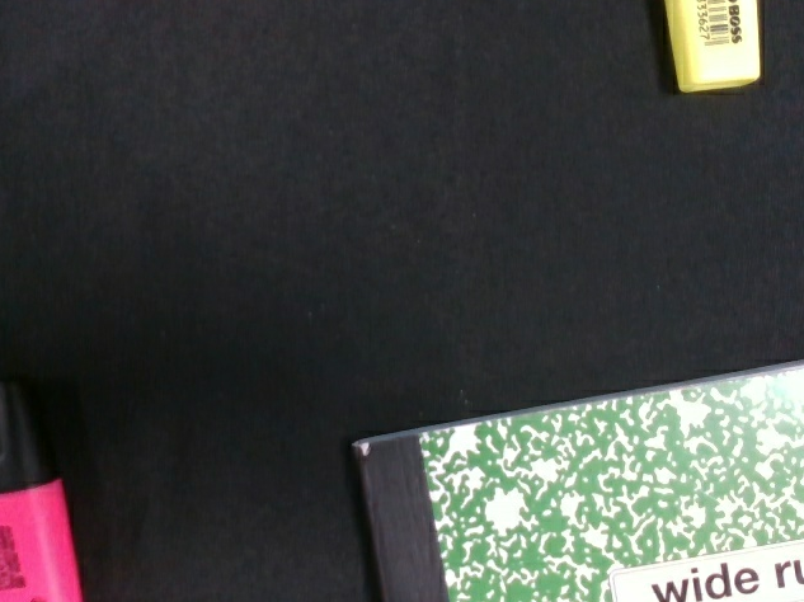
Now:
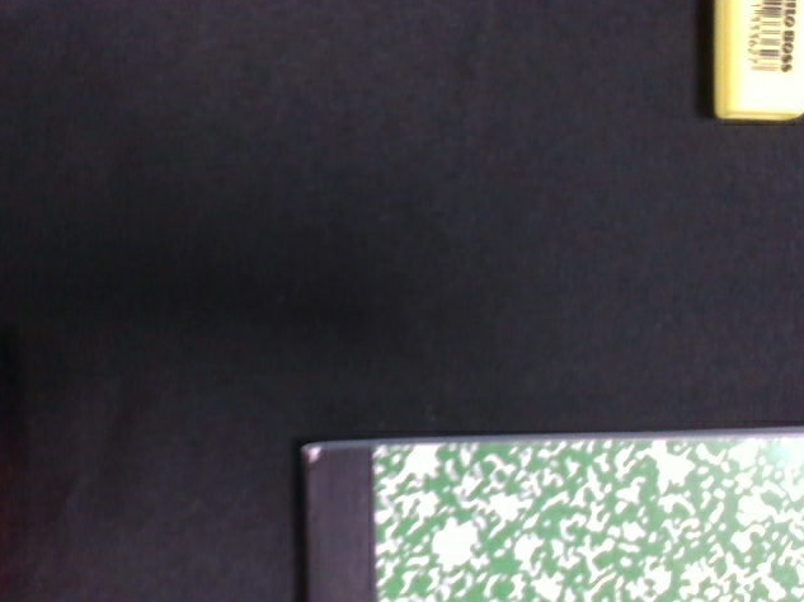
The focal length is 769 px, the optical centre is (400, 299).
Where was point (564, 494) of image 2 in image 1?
[597, 451]
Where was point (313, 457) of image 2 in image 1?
[363, 452]
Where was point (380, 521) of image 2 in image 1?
[434, 500]
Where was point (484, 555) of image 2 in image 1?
[533, 517]
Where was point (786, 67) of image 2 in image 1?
[737, 39]
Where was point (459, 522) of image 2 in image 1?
[506, 490]
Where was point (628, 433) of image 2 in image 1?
[645, 388]
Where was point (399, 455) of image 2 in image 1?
[442, 438]
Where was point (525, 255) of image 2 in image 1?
[527, 242]
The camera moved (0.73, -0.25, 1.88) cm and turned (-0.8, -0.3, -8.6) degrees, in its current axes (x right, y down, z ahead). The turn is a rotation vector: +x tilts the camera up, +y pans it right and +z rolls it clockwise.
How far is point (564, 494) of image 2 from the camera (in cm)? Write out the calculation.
In image 1: (597, 451)
Lens distortion: small
With the camera's turn undone = (597, 451) rotated by (0.8, 0.3, 8.6) degrees = (577, 468)
Shift in y = 468 - 494 = -26 px
Pixels from centre = 468 - 299 = 169 px
Depth = (focal length · move down - pixels from centre · move ahead) / shift = (769 · (-0.25) - 169 · 1.88) / (-26) = (-192.25 - 317.72) / (-26) = -509.97 / (-26) = 19.6 cm
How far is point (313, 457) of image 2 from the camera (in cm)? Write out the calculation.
In image 1: (363, 452)
Lens distortion: small
With the camera's turn undone = (363, 452) rotated by (0.8, 0.3, 8.6) degrees = (346, 434)
Shift in x = 346 - 313 = 33 px
Pixels from centre = 346 - 400 = -54 px
Depth = (focal length · move right - pixels from centre · move ahead) / shift = (769 · 0.73 - (-54) · 1.88) / 33 = (561.37 - (-101.52)) / 33 = 662.89 / 33 = 20.1 cm
